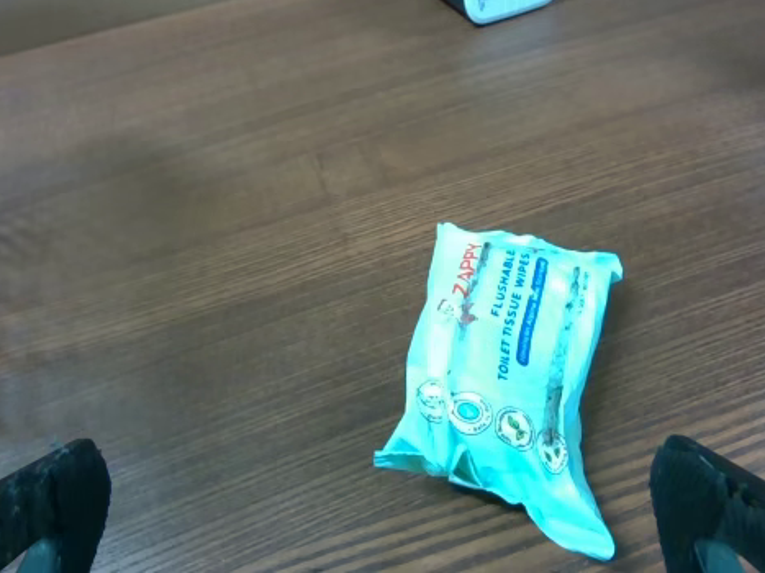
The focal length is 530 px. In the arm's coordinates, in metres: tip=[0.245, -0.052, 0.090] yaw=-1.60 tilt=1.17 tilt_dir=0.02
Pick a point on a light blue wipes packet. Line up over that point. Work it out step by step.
Light blue wipes packet: at (506, 333)
Going straight down, the gripper lands: below the picture
Offset right in the picture ≈ 0.038 m
Offset up in the picture ≈ 0.074 m
Picture right, in the arm's axes = (cos(yaw), sin(yaw)) = (cos(-1.60), sin(-1.60)) = (-0.029, -1.000)
Picture up, in the arm's axes = (-sin(yaw), cos(yaw)) = (1.000, -0.029)
Move = offset right × picture right + offset up × picture up = 0.038 × (-0.029, -1.000) + 0.074 × (1.000, -0.029) = (0.073, -0.040) m
New position = tip + move = (0.245, -0.052) + (0.073, -0.040) = (0.318, -0.092) m
Length of the move = √(0.073² + (-0.040)²) = 0.083 m
Already lined up (within 0.02 m)? 0.083 ≥ 0.02, so no
